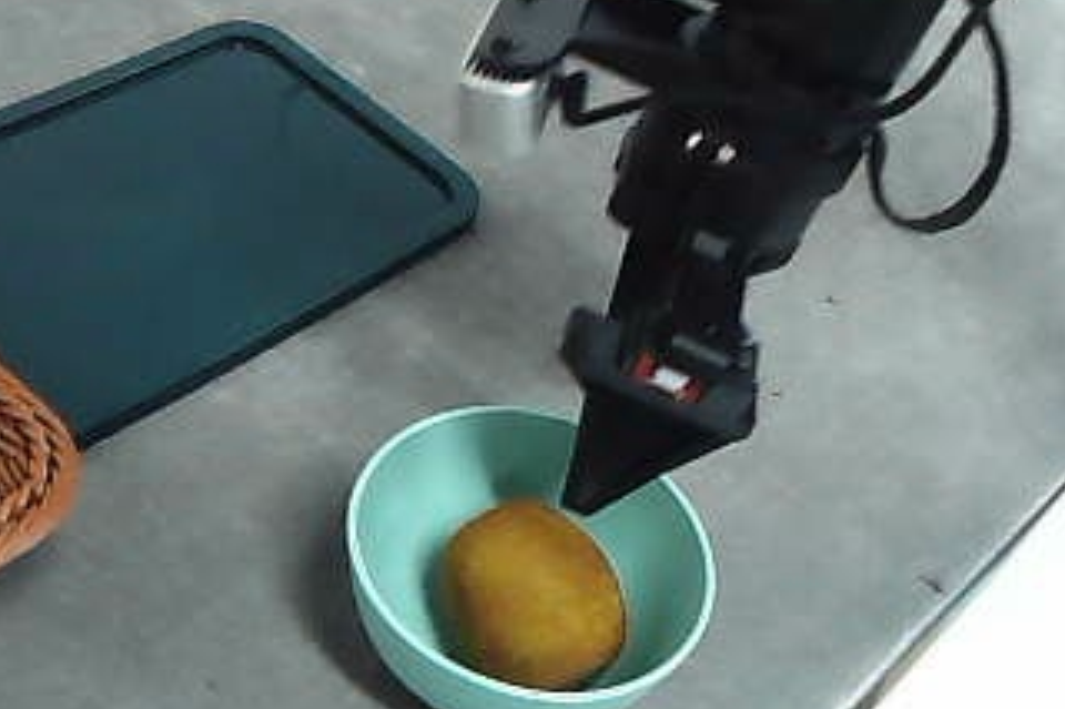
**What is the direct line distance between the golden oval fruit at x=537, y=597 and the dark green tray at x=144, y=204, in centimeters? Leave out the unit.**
26.3

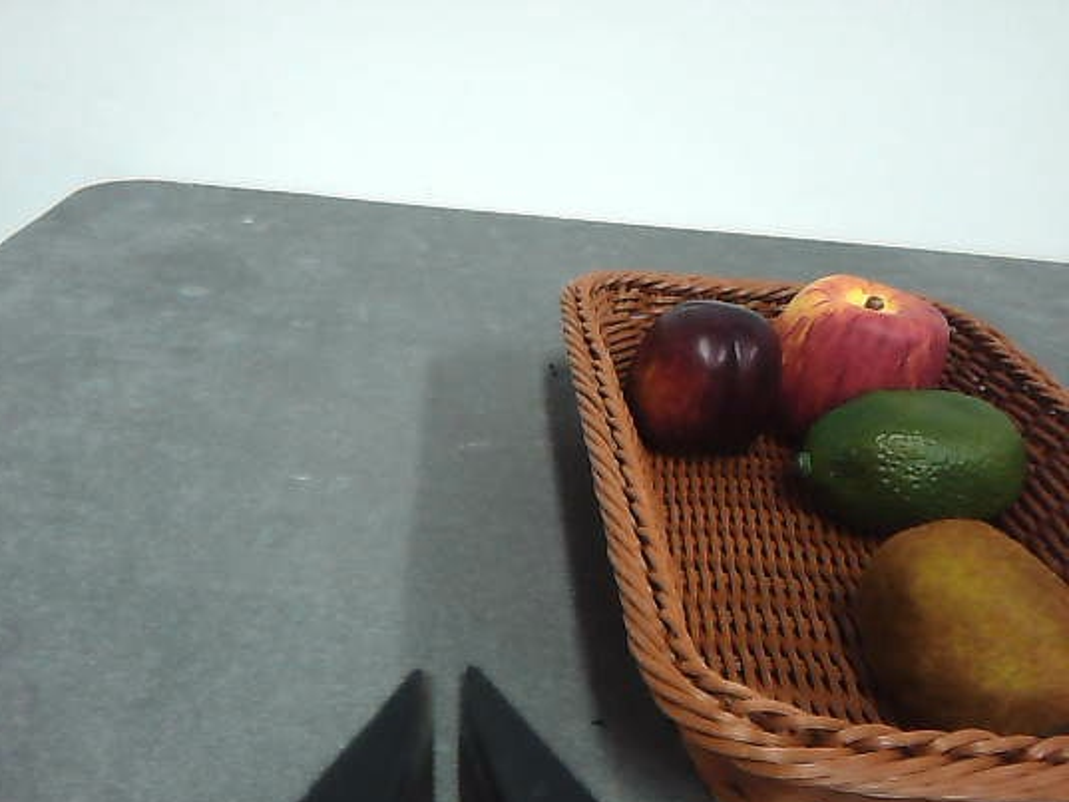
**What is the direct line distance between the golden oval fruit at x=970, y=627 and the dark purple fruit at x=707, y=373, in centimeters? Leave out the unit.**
14.7

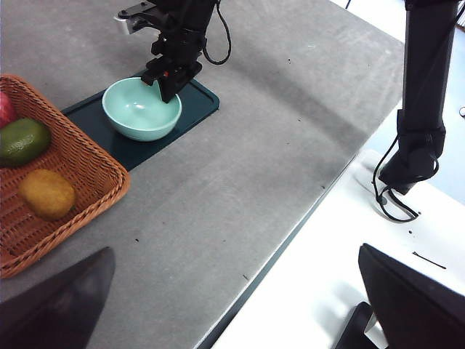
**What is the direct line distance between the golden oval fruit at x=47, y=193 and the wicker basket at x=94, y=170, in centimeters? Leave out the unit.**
7.0

